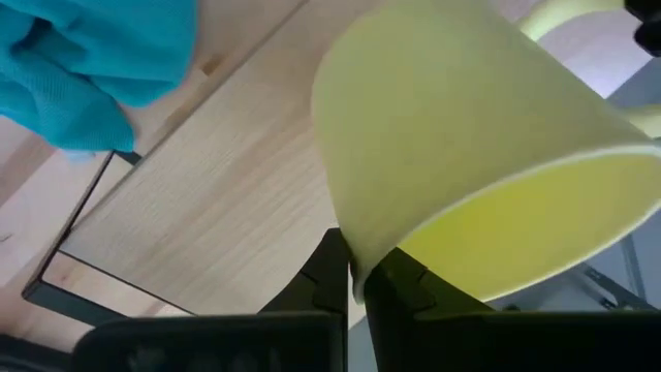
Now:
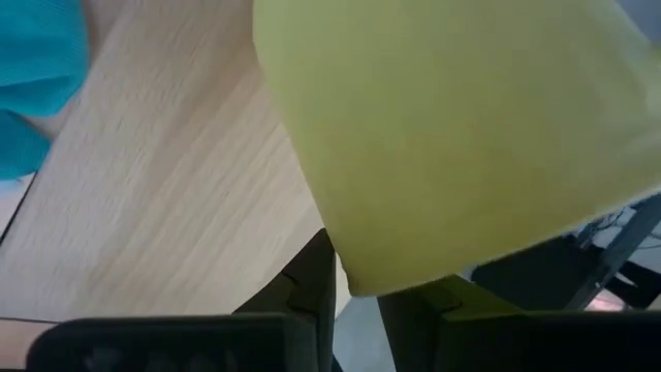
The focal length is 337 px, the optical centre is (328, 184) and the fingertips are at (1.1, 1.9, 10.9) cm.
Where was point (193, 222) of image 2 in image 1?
[244, 223]
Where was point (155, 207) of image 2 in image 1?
[221, 202]
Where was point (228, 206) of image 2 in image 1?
[275, 216]
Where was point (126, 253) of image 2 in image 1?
[186, 235]
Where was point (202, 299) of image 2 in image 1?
[225, 294]
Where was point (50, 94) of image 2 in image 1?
[148, 91]
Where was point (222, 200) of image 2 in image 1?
[272, 211]
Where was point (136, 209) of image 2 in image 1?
[207, 200]
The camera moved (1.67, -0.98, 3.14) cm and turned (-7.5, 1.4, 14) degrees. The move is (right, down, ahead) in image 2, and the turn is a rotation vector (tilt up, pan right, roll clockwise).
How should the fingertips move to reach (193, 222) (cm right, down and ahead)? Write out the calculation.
In image 1: (244, 223)
Lens distortion: small
With the camera's turn undone = (244, 223) rotated by (7.5, -1.4, -14) degrees = (243, 199)
Shift in x = 243 − 193 = 50 px
Pixels from centre = 243 − 328 = -85 px
Depth = (focal length × move right − pixels from centre × move ahead) ÷ shift = (337 × 1.67 − (-85) × 3.14) ÷ 50 = (562.79 − (-266.9)) ÷ 50 = 829.69 ÷ 50 = 16.6 cm
Right of the camera = (x − centre x) × depth ÷ focal length = (193 − 328) × 16.6 ÷ 337 = -6.6 cm
Down from the camera = (y − centre y) × depth ÷ focal length = (222 − 184) × 16.6 ÷ 337 = 1.9 cm
Offset = (right, down, depth) − fingertips = (-6.6, 1.9, 16.6) − (1.1, 1.9, 10.9) = (-7.7, 0.0, 5.7) cm
Is that point where the fingertips would close? no
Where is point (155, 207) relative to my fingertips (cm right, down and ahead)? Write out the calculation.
In image 1: (221, 202)
Lens distortion: small
With the camera's turn undone = (221, 202) rotated by (7.5, -1.4, -14) degrees = (215, 185)
Shift in x = 215 − 155 = 60 px
Pixels from centre = 215 − 328 = -113 px
Depth = (focal length × move right − pixels from centre × move ahead) ÷ shift = (337 × 1.67 − (-113) × 3.14) ÷ 60 = (562.79 − (-354.82)) ÷ 60 = 917.61 ÷ 60 = 15.3 cm
Right of the camera = (x − centre x) × depth ÷ focal length = (155 − 328) × 15.3 ÷ 337 = -7.9 cm
Down from the camera = (y − centre y) × depth ÷ focal length = (207 − 184) × 15.3 ÷ 337 = 1.0 cm
Offset = (right, down, depth) − fingertips = (-7.9, 1.0, 15.3) − (1.1, 1.9, 10.9) = (-9.0, -0.9, 4.4) cm
Is that point where the fingertips would close? no
